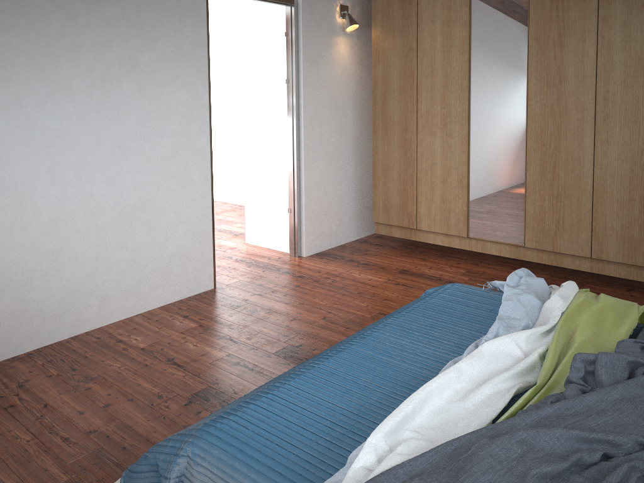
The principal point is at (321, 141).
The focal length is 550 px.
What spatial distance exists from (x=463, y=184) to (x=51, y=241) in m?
2.83

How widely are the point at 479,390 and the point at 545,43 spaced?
2.66 m

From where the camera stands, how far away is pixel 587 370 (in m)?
1.67

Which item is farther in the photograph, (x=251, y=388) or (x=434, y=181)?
(x=434, y=181)

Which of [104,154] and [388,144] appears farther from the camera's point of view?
[388,144]

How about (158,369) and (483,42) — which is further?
(483,42)

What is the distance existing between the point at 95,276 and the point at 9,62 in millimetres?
1257

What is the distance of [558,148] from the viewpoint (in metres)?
3.73

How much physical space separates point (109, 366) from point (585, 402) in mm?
2155

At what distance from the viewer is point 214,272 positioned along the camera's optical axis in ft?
12.6

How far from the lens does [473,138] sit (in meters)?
4.13

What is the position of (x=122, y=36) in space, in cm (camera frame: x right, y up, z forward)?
(-116, 61, 319)

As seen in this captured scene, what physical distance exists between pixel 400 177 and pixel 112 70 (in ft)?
7.97

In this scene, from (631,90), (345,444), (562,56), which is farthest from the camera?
(562,56)

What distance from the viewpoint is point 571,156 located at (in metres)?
3.67

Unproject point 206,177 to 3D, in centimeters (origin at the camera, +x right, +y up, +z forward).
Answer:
(-78, -24, 370)

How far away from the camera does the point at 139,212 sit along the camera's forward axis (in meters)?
3.33

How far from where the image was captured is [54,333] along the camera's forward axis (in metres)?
2.96

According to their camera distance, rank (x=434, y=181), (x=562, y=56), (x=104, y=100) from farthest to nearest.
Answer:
(x=434, y=181)
(x=562, y=56)
(x=104, y=100)

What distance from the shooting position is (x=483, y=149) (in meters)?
4.08

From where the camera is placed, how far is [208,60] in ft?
12.2

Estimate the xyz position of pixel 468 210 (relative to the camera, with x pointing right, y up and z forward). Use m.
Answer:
(1.12, -0.53, 4.19)

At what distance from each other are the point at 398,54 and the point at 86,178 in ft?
8.45
